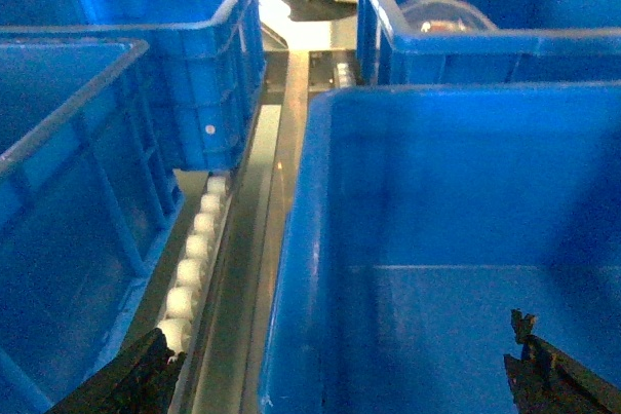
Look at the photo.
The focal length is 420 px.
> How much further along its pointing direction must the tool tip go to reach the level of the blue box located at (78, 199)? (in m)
About 0.180 metres
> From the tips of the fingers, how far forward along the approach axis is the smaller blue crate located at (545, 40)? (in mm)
About 309 millimetres
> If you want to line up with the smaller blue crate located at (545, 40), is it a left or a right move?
Right
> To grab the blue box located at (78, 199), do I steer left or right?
Left
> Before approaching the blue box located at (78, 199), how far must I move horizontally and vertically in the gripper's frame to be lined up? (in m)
0.162 metres left / 0.037 metres down
